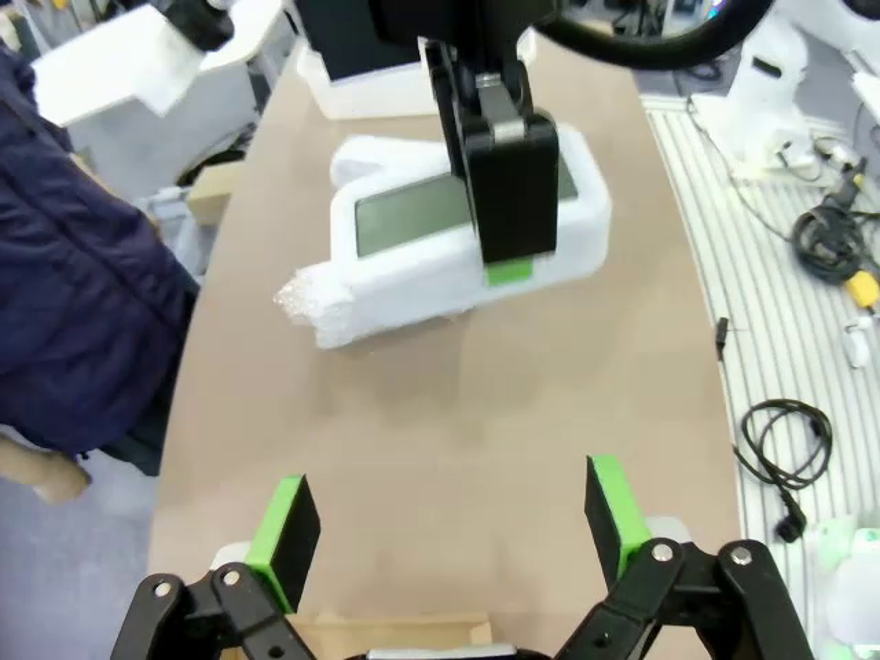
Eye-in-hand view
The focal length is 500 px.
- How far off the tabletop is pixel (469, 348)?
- Pixel (469, 348) is 0.0 inches above the tabletop.
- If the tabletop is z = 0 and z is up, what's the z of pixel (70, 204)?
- Pixel (70, 204) is 5.6 inches above the tabletop.
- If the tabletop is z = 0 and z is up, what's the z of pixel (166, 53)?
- Pixel (166, 53) is 15.5 inches above the tabletop.
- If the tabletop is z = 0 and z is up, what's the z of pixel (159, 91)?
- Pixel (159, 91) is 15.2 inches above the tabletop.
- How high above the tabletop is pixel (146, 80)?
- Relative to the tabletop, the height of pixel (146, 80) is 15.4 inches.
